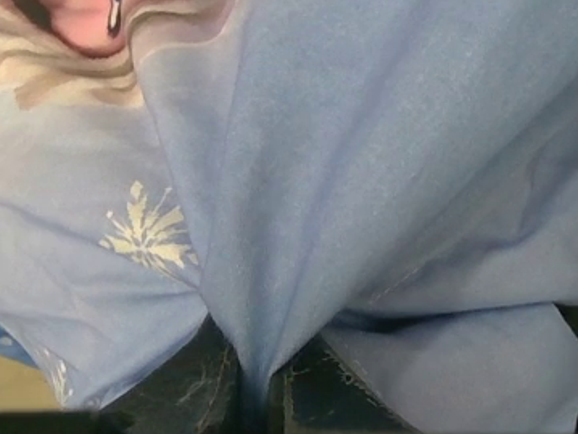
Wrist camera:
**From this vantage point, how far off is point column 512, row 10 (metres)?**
~0.113 metres.

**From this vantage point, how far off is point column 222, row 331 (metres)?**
~0.109 metres.

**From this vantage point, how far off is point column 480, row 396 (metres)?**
~0.134 metres.

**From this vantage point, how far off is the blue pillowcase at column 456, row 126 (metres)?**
~0.112 metres.

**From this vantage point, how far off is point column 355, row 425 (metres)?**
~0.034 metres.

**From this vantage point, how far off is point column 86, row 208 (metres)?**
~0.155 metres.

